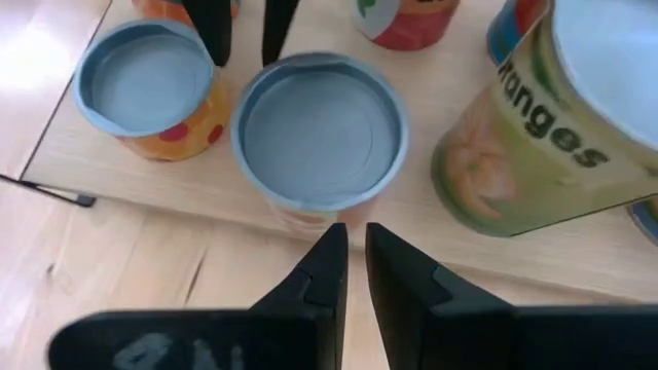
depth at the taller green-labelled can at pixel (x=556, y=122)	9 cm.
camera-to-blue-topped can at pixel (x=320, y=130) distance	12 cm.
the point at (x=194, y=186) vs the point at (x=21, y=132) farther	The point at (x=21, y=132).
